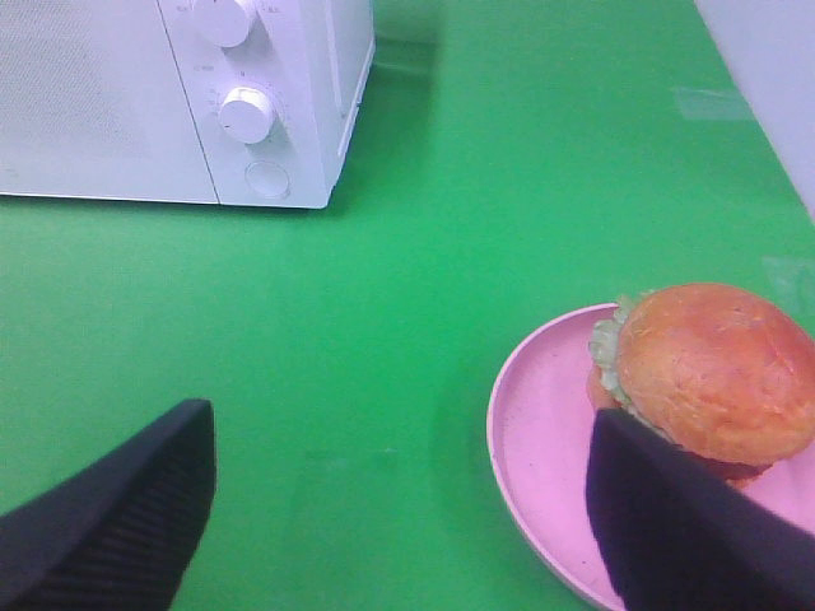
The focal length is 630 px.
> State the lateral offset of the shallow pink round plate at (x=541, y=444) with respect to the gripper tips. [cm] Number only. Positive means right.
8.4
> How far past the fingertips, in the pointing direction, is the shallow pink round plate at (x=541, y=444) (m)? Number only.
0.219
